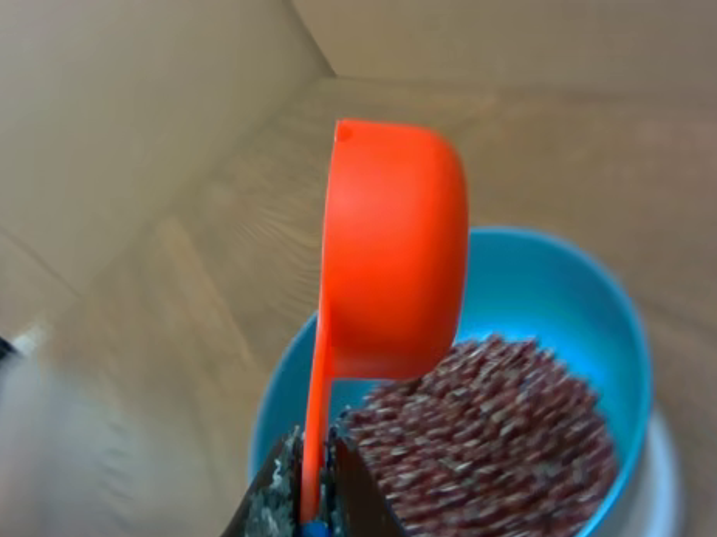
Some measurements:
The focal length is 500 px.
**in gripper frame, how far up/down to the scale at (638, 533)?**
95 millimeters down

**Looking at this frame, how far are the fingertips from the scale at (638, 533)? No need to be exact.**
162 millimeters

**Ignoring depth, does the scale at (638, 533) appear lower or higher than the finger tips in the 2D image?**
lower

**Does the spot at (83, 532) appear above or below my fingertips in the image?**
below

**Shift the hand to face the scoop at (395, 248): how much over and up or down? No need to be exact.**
13 millimeters right; 36 millimeters up

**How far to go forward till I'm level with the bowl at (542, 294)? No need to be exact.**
133 millimeters

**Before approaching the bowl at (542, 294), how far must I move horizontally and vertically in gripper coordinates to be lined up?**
97 millimeters right; 31 millimeters down

